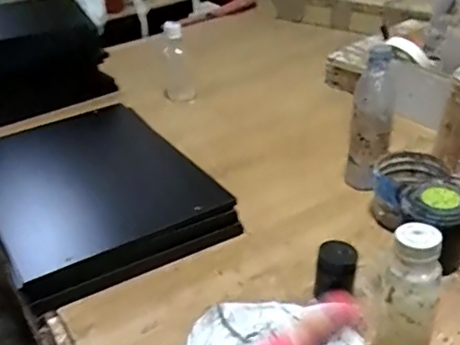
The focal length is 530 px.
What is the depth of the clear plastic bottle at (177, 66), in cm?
116.4
